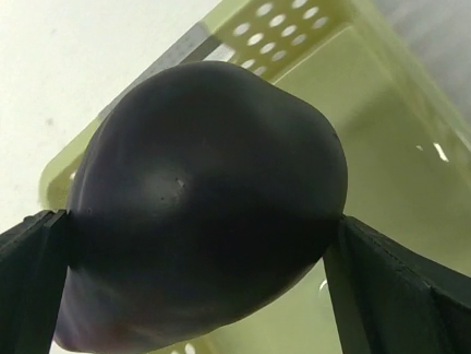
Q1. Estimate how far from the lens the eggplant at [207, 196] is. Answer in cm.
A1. 11.3cm

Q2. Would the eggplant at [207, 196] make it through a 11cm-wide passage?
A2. Yes

